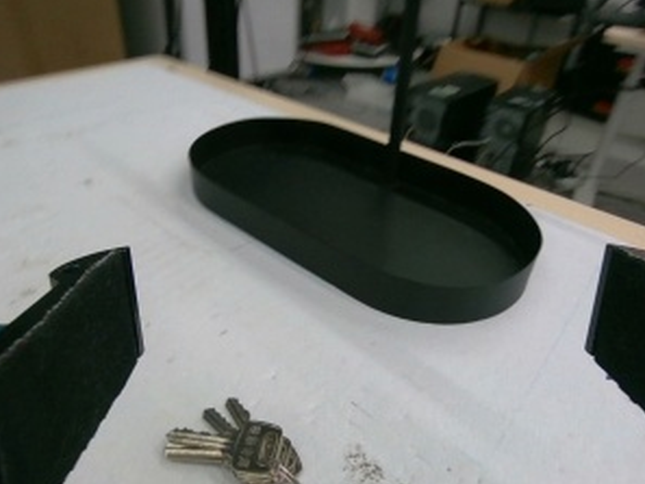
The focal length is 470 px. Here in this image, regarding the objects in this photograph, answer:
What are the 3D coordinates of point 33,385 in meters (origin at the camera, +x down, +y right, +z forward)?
(0.019, -0.038, 0.061)

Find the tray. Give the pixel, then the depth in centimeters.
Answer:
(363, 218), 37.5 centimeters

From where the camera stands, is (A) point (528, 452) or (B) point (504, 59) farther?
(B) point (504, 59)

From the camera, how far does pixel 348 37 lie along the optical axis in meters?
2.74

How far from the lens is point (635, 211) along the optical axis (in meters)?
1.75

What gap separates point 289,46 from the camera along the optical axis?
247.9 cm

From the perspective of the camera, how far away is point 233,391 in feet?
0.78

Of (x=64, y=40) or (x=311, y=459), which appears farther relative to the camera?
(x=64, y=40)

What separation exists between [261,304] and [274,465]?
4.33 inches

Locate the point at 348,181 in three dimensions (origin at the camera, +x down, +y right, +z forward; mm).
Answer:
(-54, 23, 425)

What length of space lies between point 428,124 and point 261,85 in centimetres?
114.8

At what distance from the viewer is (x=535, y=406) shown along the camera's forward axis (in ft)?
0.79

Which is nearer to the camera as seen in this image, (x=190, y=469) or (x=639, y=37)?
(x=190, y=469)

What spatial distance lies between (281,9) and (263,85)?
14.76 inches

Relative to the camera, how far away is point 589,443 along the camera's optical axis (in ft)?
0.74

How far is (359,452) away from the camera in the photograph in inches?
8.45

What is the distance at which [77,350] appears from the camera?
2.80 inches
